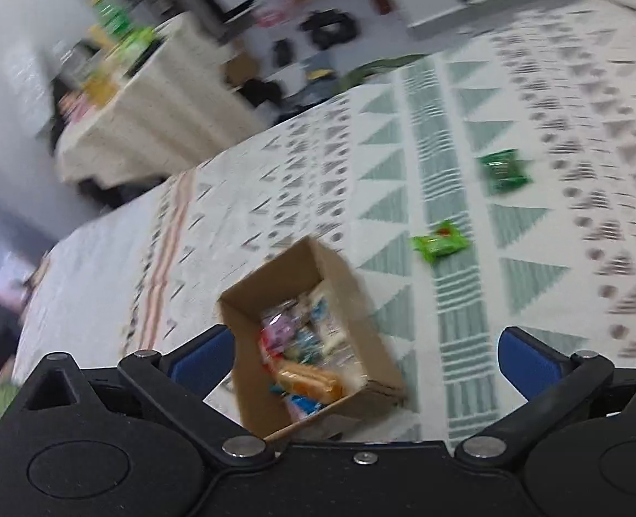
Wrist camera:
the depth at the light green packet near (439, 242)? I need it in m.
about 0.444 metres
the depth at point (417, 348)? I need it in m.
about 0.418 metres
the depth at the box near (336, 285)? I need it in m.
about 0.413 metres
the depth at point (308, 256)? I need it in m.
about 0.465 metres
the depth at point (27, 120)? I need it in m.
about 1.402 metres
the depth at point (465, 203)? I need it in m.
about 0.472 metres
